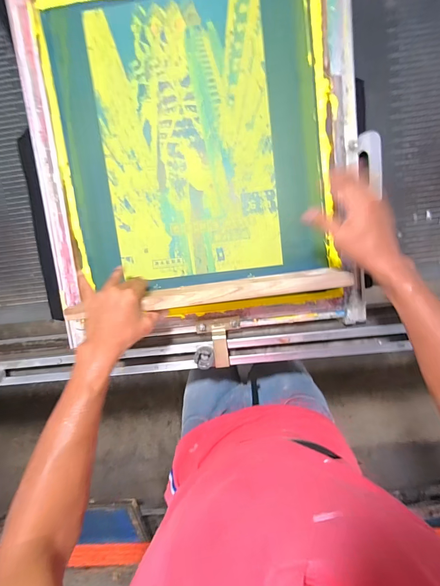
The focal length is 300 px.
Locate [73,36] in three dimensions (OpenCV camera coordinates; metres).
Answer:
(-0.255, -0.446, 0.529)

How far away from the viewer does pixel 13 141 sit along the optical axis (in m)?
0.577

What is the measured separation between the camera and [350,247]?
40.2 centimetres

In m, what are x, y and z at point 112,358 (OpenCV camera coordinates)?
(-0.150, 0.092, 0.425)

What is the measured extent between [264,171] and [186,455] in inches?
20.75

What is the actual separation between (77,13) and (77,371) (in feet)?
1.969

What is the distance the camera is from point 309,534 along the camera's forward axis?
229mm

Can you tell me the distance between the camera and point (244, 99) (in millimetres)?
533

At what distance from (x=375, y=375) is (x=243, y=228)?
114.3 centimetres

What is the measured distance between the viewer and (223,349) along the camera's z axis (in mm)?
564

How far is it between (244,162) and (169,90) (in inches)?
7.09

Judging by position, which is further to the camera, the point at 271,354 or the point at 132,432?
the point at 132,432

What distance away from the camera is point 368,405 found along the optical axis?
4.584ft

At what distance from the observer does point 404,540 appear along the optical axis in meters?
0.210

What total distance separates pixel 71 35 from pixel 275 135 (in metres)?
0.393

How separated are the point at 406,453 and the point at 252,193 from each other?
1384 millimetres

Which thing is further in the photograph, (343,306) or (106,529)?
(106,529)

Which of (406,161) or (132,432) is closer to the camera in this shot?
(406,161)

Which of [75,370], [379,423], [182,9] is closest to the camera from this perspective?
[75,370]

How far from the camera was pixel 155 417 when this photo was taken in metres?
1.464

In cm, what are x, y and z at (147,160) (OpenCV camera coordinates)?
(-13.4, -24.5, 56.1)

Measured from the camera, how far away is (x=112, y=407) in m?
1.450

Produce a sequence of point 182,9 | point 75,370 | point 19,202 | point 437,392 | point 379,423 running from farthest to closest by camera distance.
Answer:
point 379,423, point 19,202, point 182,9, point 75,370, point 437,392
